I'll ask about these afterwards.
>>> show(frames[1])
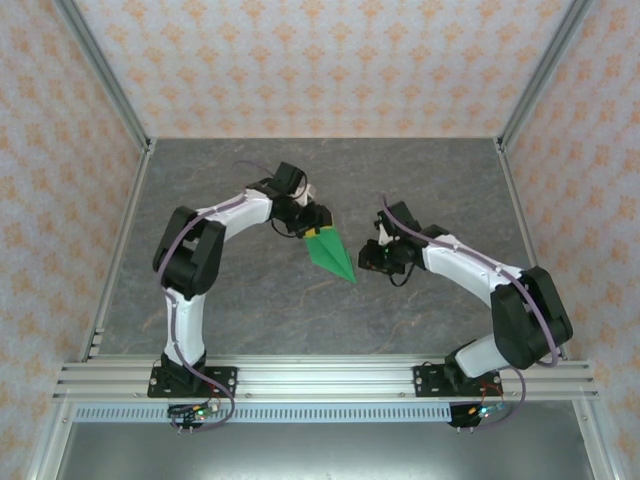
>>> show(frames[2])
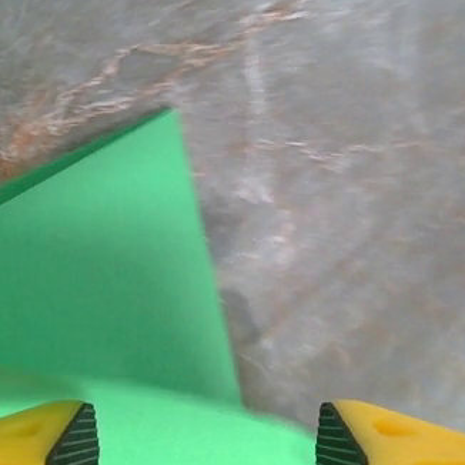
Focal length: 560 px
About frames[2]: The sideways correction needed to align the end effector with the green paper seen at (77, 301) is 3 cm left.
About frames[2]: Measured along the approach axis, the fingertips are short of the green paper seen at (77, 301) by 3 cm.
